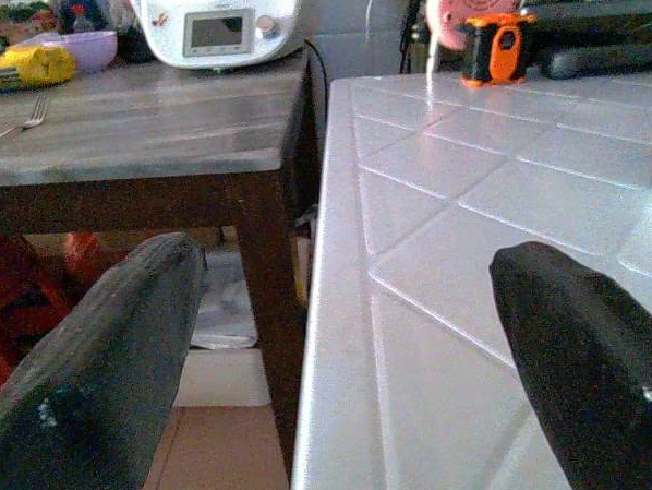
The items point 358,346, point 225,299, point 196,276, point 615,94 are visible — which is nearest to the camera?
point 196,276

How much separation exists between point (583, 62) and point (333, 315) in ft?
1.696

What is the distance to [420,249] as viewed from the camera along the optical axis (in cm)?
26.2

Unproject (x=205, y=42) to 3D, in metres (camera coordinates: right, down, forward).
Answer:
(-0.197, -0.331, 0.705)

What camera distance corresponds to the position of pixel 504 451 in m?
0.155

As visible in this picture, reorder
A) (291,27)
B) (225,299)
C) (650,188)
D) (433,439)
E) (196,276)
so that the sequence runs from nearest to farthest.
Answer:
(196,276) → (433,439) → (650,188) → (291,27) → (225,299)

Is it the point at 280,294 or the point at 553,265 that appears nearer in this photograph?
the point at 553,265

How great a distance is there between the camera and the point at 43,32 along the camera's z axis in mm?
852

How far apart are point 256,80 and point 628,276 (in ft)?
1.886

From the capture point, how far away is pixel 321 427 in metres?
0.167

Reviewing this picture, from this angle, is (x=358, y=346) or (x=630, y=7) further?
(x=630, y=7)

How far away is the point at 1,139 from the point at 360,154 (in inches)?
16.70

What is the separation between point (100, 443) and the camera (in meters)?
0.061

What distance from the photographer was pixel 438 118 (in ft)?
1.501

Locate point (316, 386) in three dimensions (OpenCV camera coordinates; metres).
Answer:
(-0.004, 0.058, 0.183)

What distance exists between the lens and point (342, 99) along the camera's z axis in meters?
0.546

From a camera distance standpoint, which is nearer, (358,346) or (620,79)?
(358,346)

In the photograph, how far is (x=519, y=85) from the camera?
53.7 centimetres

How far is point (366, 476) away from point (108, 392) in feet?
0.377

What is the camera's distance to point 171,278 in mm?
83

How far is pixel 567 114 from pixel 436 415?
391mm

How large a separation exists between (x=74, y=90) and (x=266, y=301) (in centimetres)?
49.9

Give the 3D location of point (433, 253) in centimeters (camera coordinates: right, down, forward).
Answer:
(6.2, 0.5, 25.7)
